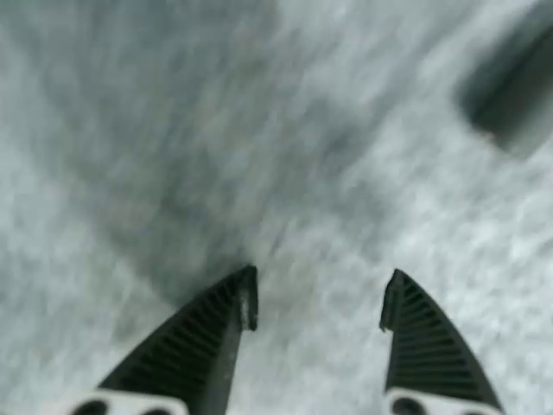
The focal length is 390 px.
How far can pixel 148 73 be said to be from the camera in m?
0.109

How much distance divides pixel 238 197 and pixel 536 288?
10.5 cm

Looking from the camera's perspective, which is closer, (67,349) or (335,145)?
(335,145)

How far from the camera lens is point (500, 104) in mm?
107

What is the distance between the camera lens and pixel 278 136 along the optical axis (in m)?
0.115

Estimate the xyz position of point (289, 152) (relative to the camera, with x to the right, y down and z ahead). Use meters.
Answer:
(0.001, -0.017, 0.117)

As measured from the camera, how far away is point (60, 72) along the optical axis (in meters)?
0.109

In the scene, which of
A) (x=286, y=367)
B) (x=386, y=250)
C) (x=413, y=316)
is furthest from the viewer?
(x=286, y=367)

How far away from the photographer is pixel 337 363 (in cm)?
14.8

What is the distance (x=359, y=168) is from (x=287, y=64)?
37 mm

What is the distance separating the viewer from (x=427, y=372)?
83 millimetres

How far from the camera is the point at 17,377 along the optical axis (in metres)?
0.155

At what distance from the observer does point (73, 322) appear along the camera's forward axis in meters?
0.143

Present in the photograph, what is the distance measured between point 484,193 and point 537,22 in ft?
0.157

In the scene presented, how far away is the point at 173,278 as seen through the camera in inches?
5.31

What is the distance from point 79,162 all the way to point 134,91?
2.9cm

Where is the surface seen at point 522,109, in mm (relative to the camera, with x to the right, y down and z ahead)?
(63, -26, 104)

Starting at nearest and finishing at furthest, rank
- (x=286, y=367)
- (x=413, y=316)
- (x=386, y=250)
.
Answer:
(x=413, y=316), (x=386, y=250), (x=286, y=367)

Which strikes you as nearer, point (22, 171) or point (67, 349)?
point (22, 171)

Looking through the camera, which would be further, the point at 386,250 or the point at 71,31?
the point at 386,250

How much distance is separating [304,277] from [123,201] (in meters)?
0.064

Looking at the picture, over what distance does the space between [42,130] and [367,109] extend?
0.313ft

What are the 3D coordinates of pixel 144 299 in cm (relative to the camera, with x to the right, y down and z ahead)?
(-5.0, 3.2, 13.8)
